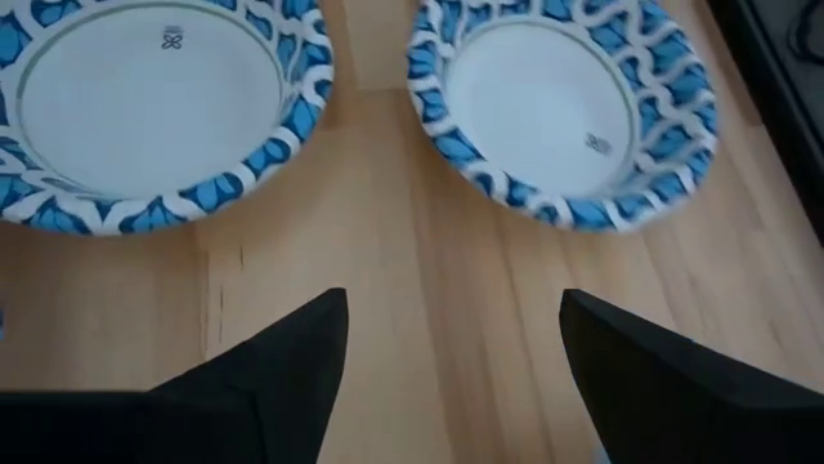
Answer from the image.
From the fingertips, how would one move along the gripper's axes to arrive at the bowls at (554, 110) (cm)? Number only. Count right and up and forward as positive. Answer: (8.1, 3.6, 18.9)
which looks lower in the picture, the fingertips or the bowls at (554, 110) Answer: the fingertips
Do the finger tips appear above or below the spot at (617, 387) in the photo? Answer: above
